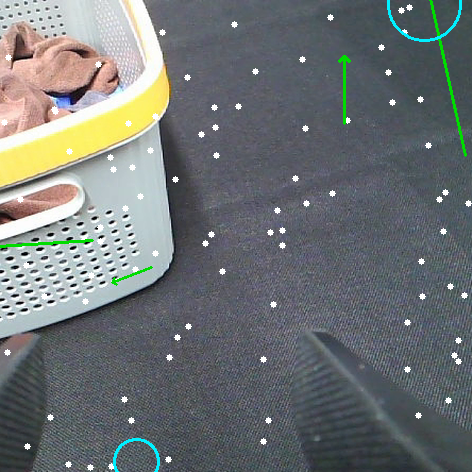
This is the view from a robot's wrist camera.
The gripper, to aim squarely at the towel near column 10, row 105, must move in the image up.
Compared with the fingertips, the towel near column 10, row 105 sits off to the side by 13 centimetres to the left.
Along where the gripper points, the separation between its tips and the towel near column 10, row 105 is 36 centimetres.
